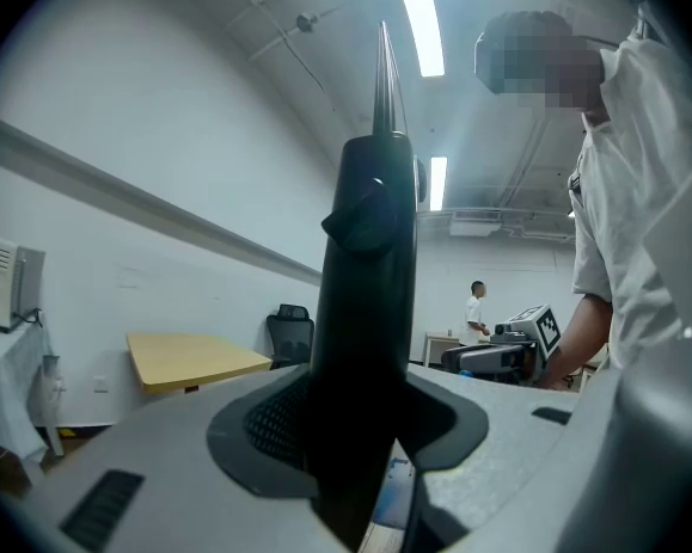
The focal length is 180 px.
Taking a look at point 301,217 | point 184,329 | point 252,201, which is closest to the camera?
point 184,329

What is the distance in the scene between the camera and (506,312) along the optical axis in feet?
10.857

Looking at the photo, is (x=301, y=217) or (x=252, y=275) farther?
(x=301, y=217)

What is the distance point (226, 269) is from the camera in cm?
127.5

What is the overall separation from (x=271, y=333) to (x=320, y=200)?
180.4 cm

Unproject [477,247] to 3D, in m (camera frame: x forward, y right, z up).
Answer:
(3.787, 3.171, 0.696)

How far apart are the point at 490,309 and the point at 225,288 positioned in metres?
4.815

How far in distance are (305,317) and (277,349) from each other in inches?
18.77

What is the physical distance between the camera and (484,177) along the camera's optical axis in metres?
2.484

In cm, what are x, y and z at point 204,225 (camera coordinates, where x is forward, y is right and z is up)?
(106.8, -100.3, 36.9)

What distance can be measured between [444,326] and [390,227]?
436.8cm

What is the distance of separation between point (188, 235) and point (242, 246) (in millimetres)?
458

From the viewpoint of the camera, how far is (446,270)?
392.3cm

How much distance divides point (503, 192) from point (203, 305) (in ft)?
15.556

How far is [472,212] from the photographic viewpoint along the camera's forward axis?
310.6cm

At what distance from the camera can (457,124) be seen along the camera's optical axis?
175.8cm

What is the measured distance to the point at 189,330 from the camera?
39.66 inches

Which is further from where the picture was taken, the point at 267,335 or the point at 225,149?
the point at 267,335

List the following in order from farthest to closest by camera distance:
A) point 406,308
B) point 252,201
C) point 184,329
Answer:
point 252,201
point 184,329
point 406,308

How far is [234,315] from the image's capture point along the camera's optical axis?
1.361m

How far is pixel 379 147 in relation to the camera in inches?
3.47

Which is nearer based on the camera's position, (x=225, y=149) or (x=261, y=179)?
(x=225, y=149)

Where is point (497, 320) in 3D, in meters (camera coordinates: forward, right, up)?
(3.352, 3.454, -1.003)
